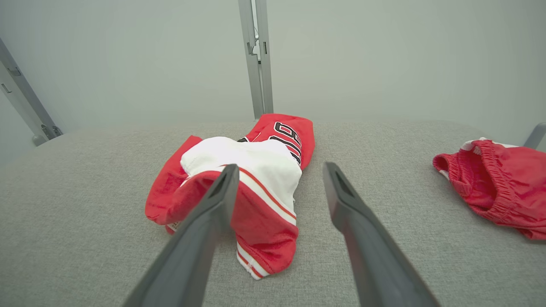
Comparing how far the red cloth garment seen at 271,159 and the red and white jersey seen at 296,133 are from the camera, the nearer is the red cloth garment.
